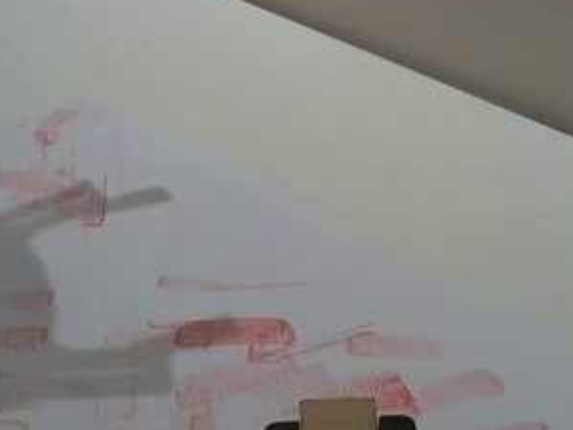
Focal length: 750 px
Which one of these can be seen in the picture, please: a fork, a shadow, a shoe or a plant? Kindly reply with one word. Shadow
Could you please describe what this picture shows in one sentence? A pale white surface is covered with smeared red and pink strokes, with a grey shadow on the left and a tan block between two black pieces at the bottom edge.
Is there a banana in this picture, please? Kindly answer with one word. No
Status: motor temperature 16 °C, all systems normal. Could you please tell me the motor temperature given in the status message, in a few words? 16 °C
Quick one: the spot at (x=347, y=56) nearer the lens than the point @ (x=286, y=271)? no
